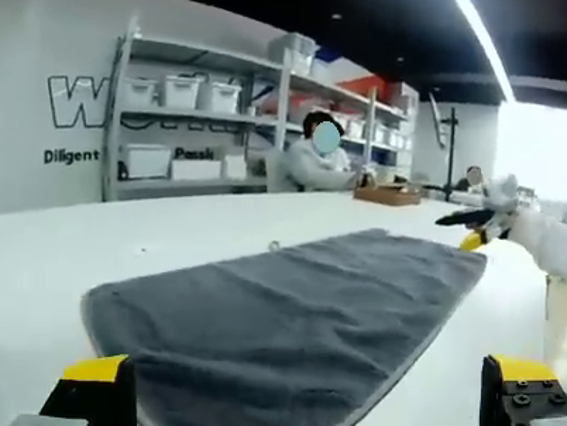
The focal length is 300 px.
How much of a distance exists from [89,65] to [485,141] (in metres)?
6.62

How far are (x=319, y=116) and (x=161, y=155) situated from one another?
130.1 cm

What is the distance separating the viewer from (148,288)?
13.84 inches

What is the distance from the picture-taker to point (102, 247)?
1.640ft

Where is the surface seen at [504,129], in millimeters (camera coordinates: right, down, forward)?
(4447, -1806, 4726)

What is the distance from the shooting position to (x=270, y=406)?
0.18 meters

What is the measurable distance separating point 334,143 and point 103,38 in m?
2.28

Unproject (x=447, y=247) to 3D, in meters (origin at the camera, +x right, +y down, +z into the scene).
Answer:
(0.396, 0.080, 0.643)

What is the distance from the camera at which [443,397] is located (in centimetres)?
18.8

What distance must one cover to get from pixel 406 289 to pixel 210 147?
9.523 ft

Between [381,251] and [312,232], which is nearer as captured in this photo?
[381,251]

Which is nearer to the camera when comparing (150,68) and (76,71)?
(76,71)

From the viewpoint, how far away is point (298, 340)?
0.27 meters

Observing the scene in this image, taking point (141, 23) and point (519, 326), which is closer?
point (519, 326)

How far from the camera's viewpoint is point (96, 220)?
0.70 m

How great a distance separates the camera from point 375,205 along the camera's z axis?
1341mm

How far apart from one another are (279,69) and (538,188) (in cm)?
523.3

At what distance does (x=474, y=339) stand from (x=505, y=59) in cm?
507.6

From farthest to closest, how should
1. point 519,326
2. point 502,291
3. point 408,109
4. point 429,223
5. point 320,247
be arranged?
1. point 408,109
2. point 429,223
3. point 320,247
4. point 502,291
5. point 519,326

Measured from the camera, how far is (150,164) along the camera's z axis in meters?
2.25

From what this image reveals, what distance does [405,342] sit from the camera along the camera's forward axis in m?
0.27

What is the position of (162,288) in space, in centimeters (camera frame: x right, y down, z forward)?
(-15.7, 9.5, 35.7)

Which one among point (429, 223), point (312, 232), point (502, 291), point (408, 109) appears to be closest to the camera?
point (502, 291)
